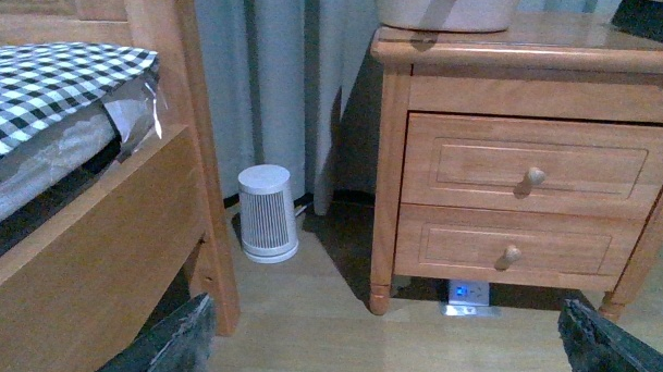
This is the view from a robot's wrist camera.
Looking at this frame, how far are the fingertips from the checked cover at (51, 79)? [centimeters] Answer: Something like 42.0cm.
